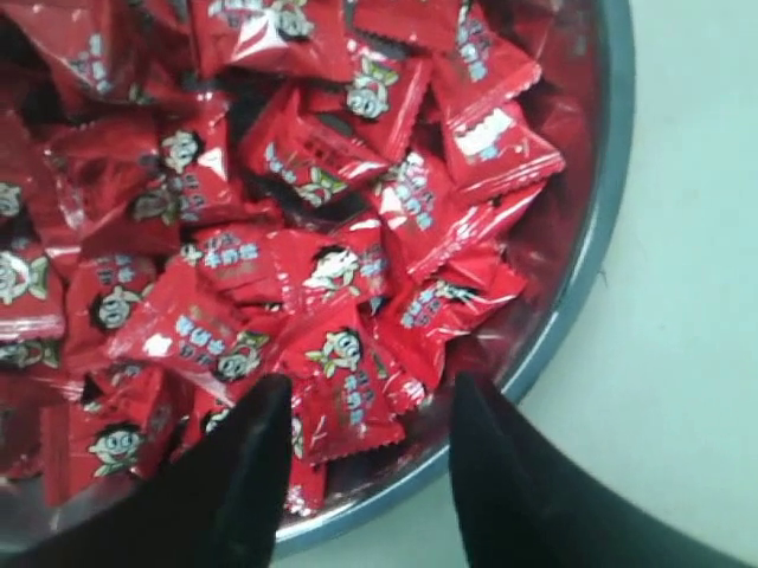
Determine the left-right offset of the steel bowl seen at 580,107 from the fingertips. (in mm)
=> Approximately 53 millimetres right.
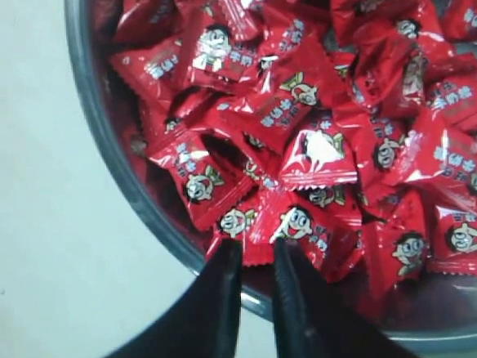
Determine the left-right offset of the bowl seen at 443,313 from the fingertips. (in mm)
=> Approximately 70 millimetres right.
